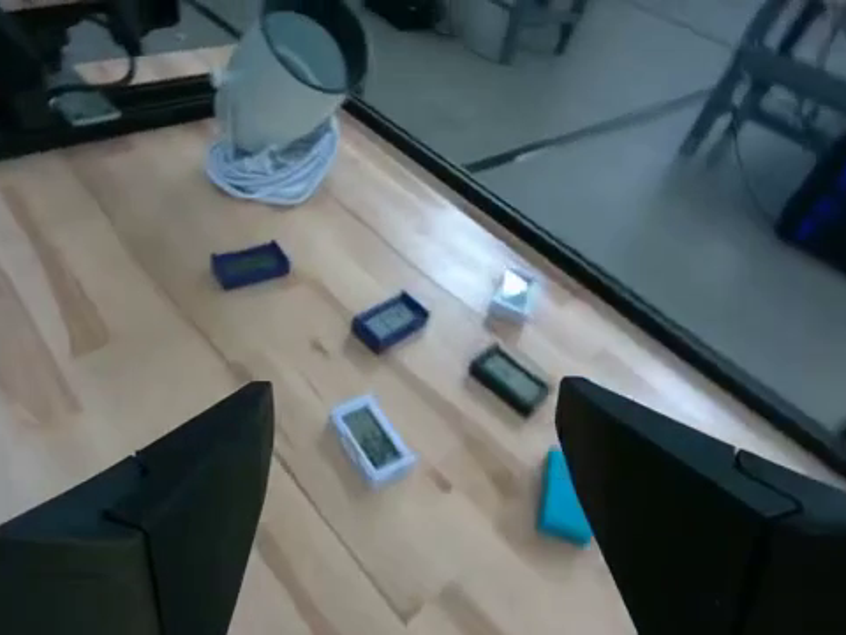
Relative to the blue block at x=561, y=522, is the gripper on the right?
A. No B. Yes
A.
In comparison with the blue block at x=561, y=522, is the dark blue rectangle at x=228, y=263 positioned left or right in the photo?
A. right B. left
B.
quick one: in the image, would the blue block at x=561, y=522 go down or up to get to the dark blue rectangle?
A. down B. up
B.
